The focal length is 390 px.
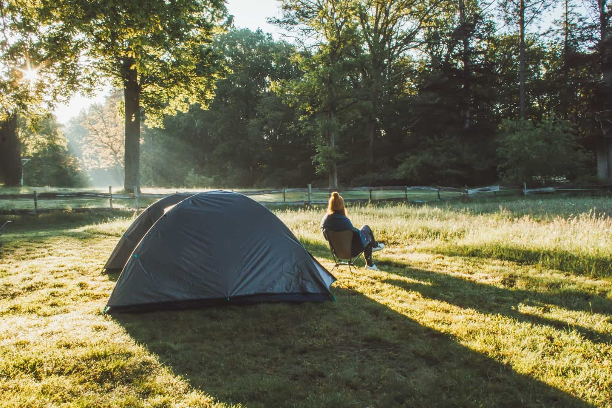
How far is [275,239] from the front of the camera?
5.39 meters

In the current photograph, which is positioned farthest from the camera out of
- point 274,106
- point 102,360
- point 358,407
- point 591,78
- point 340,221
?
point 274,106

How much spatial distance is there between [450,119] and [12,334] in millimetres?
30017

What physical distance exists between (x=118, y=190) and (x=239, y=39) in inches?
1090

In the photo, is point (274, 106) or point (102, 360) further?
point (274, 106)

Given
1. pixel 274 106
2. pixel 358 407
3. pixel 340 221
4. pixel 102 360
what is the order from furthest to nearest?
pixel 274 106
pixel 340 221
pixel 102 360
pixel 358 407

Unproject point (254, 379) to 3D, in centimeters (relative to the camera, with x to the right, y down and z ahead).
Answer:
(-44, 151, 336)

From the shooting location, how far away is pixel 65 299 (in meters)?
5.58

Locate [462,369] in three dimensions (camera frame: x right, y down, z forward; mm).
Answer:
(1381, 1457, 3439)

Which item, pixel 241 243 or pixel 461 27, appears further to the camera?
pixel 461 27

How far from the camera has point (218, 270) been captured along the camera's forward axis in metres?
5.02

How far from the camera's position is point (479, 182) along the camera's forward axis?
28281 millimetres

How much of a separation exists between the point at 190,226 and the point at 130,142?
58.2 feet

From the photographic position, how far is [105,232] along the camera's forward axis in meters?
11.7

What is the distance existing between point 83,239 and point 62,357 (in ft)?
26.0

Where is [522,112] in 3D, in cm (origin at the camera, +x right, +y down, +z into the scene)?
(1411, -599, 2541)

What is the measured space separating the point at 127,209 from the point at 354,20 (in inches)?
867

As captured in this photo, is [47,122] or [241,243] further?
[47,122]

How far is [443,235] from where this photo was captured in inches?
384

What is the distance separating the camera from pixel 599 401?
293 cm

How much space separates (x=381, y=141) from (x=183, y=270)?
30.2 metres

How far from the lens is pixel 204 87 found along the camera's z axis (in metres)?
21.2

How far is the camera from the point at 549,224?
876 cm
